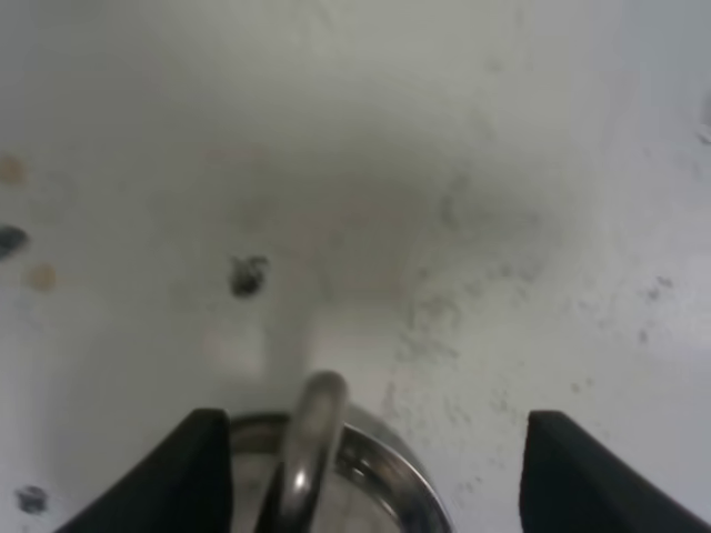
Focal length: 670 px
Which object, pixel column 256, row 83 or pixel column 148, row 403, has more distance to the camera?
Pixel column 148, row 403 is deeper.

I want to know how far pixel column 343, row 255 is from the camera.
Approximately 17.3 centimetres.

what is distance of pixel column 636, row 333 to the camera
That's 17.0 centimetres.

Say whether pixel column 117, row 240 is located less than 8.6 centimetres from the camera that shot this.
no

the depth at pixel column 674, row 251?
Maybe 16.2 centimetres.

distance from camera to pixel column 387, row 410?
The depth is 18.4 centimetres.

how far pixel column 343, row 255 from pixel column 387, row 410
They're about 4.5 centimetres apart.

